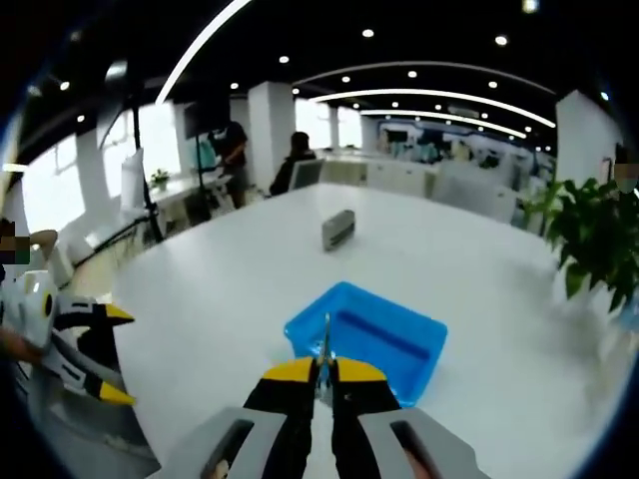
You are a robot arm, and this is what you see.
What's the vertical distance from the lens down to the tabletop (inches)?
It's 9.6 in up.
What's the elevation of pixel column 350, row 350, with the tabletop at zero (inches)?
Its height is 0.0 in.
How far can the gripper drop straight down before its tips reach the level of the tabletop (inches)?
The drop is 5.0 in.
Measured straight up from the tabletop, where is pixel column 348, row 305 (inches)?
Its height is 0.8 in.
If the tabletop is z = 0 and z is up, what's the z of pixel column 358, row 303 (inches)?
Its height is 1.3 in.
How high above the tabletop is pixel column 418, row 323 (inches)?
It's 1.6 in up.
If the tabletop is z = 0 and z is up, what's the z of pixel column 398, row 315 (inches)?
Its height is 1.5 in.
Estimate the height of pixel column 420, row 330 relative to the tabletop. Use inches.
It's 1.3 in up.
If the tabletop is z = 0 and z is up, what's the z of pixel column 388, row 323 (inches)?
Its height is 0.8 in.
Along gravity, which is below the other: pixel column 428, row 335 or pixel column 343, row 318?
It's pixel column 343, row 318.
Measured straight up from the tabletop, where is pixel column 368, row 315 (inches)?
It's 0.7 in up.
